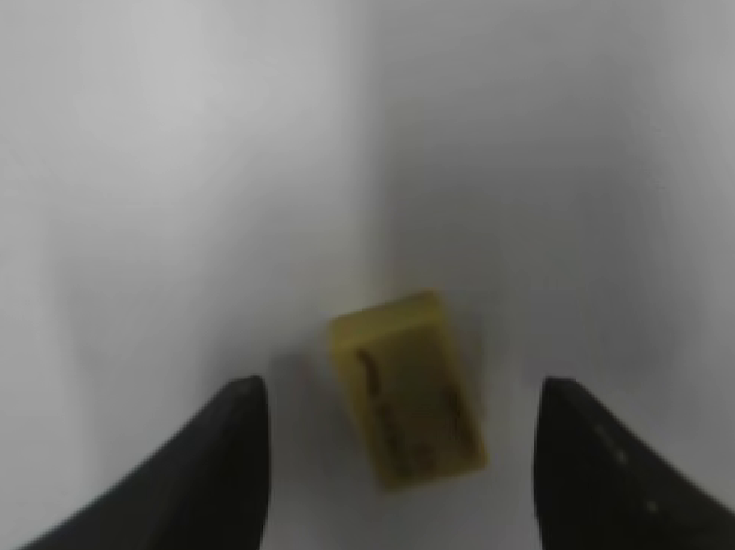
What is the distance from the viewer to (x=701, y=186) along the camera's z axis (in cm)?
12.6

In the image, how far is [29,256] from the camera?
0.13m

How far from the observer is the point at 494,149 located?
12.4 cm

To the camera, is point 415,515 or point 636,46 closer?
point 636,46

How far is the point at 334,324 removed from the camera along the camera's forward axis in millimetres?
132

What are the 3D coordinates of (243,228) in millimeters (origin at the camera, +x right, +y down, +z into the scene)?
(-22, -8, 129)

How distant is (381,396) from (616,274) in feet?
0.16

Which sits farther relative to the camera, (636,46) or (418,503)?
(418,503)

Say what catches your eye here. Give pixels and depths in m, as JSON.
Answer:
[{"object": "eraser", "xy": [406, 391], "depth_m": 0.129}]

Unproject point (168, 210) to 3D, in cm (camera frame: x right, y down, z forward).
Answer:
(-3.4, -1.1, 12.8)

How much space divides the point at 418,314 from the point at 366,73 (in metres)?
0.04

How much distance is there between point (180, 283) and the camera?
5.21 inches

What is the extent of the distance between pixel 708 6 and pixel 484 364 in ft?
0.24

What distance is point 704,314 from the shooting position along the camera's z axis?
0.441 feet

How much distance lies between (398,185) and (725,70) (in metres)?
0.06

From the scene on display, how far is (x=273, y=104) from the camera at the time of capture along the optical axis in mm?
122

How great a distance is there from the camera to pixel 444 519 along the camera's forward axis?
15.0 cm

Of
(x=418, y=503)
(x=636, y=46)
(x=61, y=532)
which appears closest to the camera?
(x=61, y=532)
